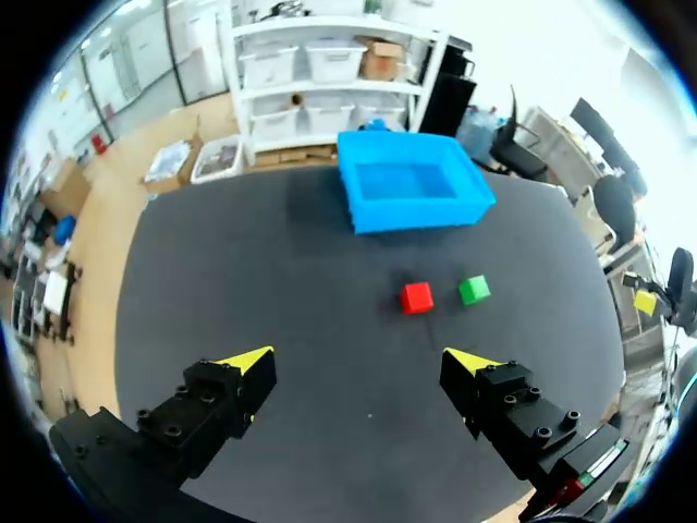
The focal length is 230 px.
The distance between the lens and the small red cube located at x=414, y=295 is 26.9 centimeters.
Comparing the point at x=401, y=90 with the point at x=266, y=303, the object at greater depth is the point at x=401, y=90.
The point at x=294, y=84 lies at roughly 90.4 centimeters from the camera.
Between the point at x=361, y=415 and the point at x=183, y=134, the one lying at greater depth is the point at x=183, y=134.
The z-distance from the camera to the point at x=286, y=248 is 30.5 centimeters.
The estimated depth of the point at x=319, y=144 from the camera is 142.2 centimeters.
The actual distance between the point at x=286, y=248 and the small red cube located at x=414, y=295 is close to 17.9 centimeters.
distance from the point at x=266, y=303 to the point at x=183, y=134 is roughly 171.6 centimeters
